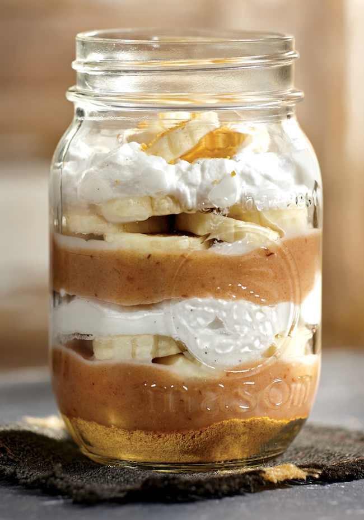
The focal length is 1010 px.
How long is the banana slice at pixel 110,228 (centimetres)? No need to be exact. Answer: 3
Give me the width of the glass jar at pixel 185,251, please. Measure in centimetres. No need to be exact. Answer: 8
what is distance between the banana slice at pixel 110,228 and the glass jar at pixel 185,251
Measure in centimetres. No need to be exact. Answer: 2
